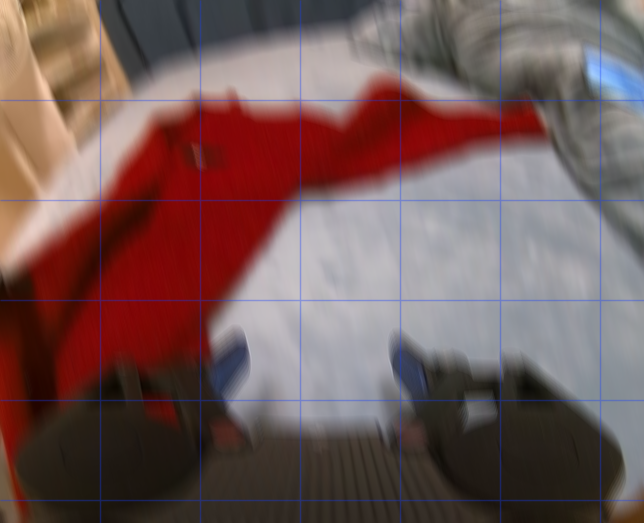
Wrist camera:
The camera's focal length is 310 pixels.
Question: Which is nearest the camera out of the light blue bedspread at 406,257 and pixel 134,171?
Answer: the light blue bedspread at 406,257

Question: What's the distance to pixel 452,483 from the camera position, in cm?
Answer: about 4.1 centimeters

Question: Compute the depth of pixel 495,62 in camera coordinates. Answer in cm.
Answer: about 41.1 centimeters

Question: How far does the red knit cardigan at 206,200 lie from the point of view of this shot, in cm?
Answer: about 33.2 centimeters

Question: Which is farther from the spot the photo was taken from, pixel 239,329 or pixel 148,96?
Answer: pixel 148,96

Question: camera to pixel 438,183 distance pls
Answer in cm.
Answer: about 33.4 centimeters

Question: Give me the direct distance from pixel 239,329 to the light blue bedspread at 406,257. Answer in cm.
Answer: about 15.7 centimeters

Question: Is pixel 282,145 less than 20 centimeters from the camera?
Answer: no

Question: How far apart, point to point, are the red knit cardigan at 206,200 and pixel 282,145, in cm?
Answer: about 12.4 centimeters

